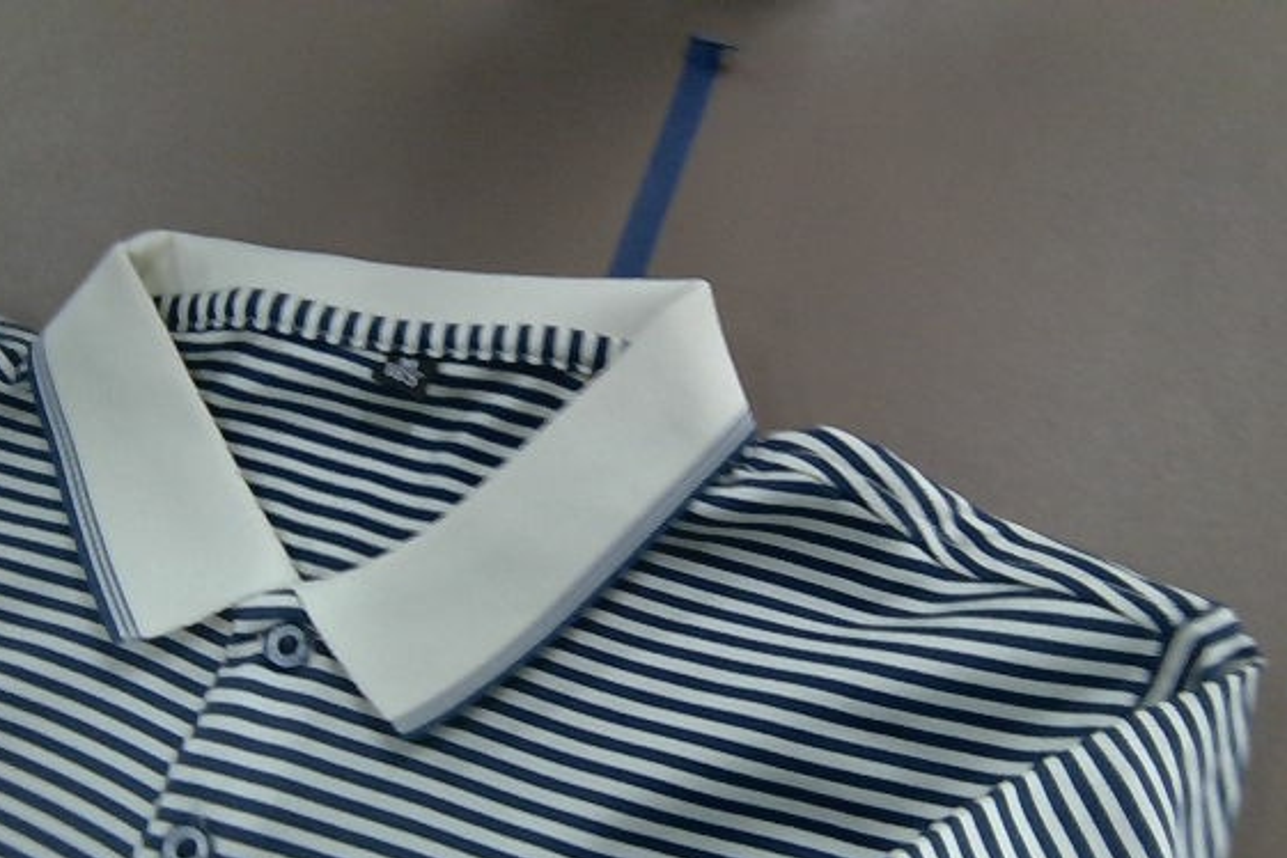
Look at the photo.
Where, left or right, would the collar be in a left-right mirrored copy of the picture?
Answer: right
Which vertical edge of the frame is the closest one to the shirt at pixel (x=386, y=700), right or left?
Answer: left
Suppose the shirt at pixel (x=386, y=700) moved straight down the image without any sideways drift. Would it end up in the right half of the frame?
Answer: no
